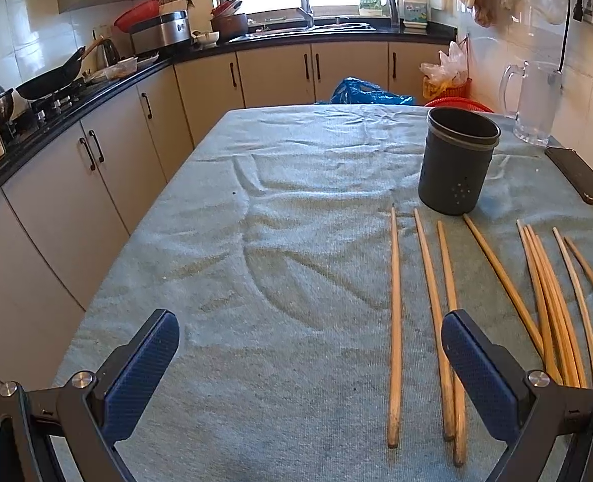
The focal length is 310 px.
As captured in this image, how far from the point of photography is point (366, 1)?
1.467 meters

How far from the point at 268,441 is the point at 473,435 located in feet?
0.448

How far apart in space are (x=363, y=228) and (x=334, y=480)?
0.777ft

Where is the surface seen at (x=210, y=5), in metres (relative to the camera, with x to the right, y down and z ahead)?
(-0.582, -1.495, 1.516)

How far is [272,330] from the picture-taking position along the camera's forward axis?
23.7 cm

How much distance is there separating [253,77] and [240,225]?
1314 mm

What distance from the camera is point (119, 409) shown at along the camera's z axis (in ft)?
0.219

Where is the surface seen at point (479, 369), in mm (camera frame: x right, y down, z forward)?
(55, 41, 77)

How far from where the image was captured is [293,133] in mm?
505

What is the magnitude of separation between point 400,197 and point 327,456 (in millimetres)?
282

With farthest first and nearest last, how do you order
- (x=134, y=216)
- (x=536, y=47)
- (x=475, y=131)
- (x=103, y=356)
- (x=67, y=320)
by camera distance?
(x=134, y=216) > (x=67, y=320) > (x=536, y=47) > (x=475, y=131) > (x=103, y=356)

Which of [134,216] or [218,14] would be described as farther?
[218,14]

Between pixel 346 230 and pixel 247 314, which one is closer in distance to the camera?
pixel 247 314

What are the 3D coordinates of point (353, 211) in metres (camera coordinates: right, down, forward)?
(0.062, -0.033, 0.337)

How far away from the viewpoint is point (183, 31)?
1.309 metres

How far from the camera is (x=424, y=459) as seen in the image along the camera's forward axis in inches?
5.86

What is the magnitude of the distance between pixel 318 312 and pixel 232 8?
1822 mm

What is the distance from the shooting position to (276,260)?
0.958 ft

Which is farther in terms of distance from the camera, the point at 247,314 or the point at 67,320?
the point at 67,320

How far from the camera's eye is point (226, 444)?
0.561ft

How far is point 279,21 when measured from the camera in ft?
5.241

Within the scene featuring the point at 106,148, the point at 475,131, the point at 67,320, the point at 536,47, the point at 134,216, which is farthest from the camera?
the point at 134,216

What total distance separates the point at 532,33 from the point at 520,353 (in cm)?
91.7
